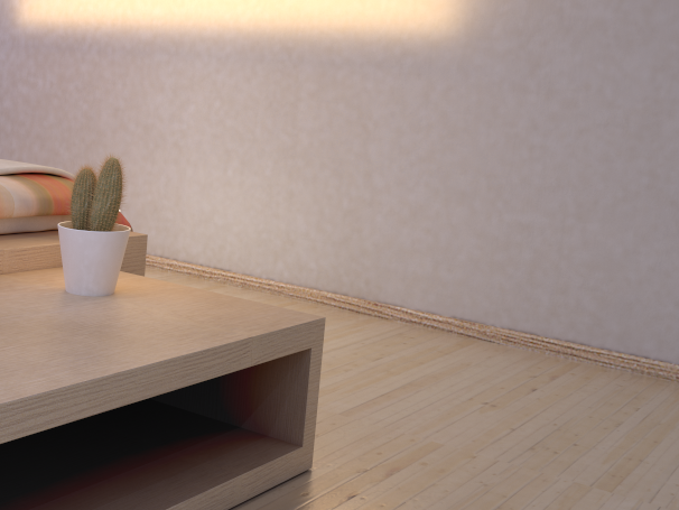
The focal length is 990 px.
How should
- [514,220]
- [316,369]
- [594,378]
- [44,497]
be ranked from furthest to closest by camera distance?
1. [514,220]
2. [594,378]
3. [316,369]
4. [44,497]

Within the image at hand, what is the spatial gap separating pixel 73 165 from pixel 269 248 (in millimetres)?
1051

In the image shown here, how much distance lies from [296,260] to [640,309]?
121 centimetres

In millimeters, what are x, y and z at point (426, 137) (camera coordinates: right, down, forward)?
(288, -393, 3327)

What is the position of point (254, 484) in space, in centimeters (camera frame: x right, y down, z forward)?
(-15, 41, 181)

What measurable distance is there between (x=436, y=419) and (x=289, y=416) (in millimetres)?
550

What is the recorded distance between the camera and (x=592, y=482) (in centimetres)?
209

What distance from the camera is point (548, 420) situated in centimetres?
248

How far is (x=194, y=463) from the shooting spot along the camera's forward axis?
1797 millimetres

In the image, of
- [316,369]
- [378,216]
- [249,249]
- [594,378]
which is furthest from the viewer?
[249,249]

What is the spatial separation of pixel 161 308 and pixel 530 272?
5.31 feet

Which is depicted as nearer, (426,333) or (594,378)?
(594,378)

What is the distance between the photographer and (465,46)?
3.23 metres

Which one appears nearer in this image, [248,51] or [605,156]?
[605,156]

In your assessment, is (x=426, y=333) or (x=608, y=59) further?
(x=426, y=333)

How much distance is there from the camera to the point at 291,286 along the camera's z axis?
11.9ft

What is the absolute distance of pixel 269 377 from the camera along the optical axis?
197cm

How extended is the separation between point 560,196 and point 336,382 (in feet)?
3.28

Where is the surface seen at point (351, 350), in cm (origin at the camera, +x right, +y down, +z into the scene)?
(3, 28, 296)

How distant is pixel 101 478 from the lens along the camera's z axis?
1684 mm

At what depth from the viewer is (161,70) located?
3865 millimetres

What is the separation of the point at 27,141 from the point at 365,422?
2.58 meters

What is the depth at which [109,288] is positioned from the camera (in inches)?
76.2
